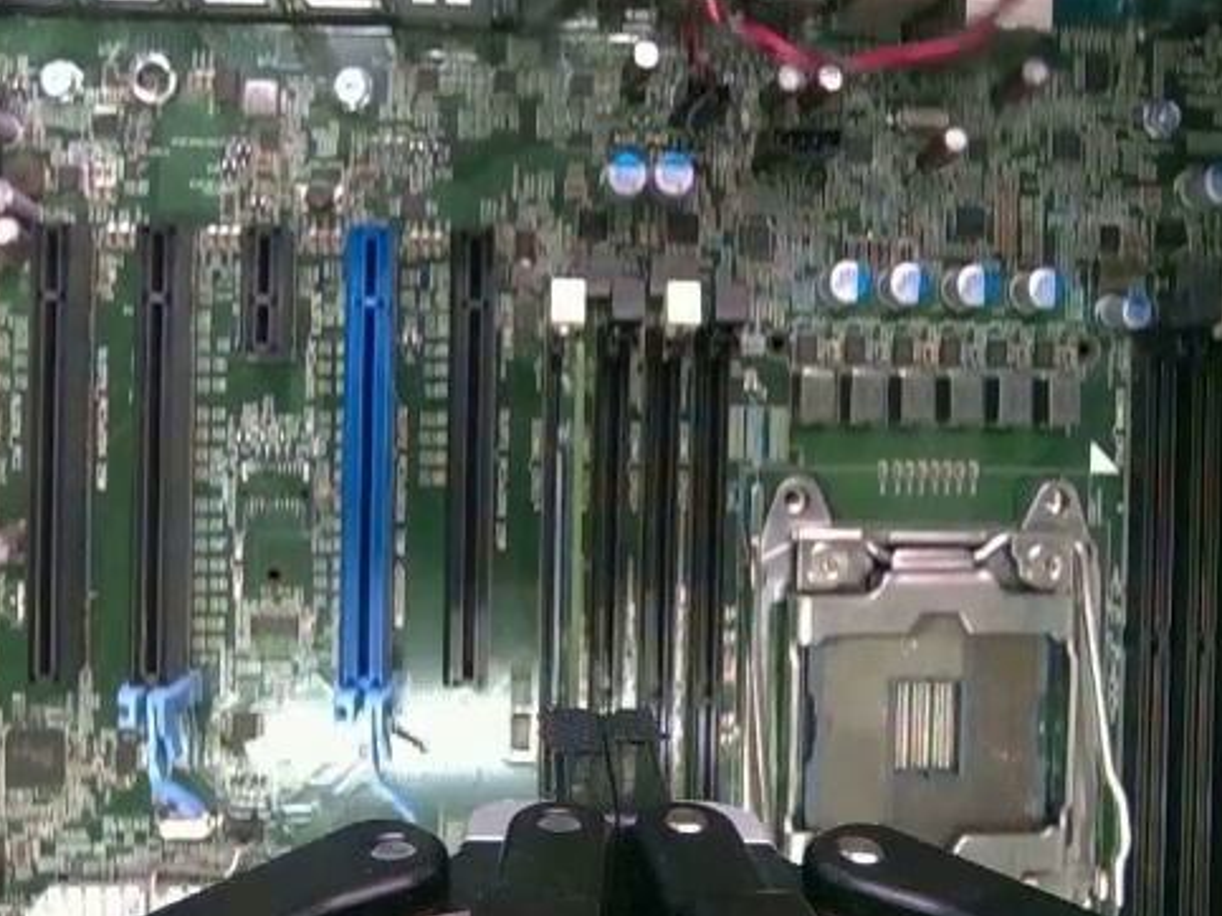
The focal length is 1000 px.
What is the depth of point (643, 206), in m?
0.21
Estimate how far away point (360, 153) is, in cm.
20.6
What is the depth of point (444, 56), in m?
0.21
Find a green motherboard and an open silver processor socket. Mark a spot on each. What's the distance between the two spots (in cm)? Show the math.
Green motherboard: at (254, 588), depth ≈ 20.4 cm
Open silver processor socket: at (934, 712), depth ≈ 20.9 cm
Gap across the image ≈ 14.4 cm
Depth gap = 20.9 - 20.4 = 0.5 cm
Distance = √(gap across the image² + depth gap²) = √(14.4² + 0.5²) = 14.4 cm
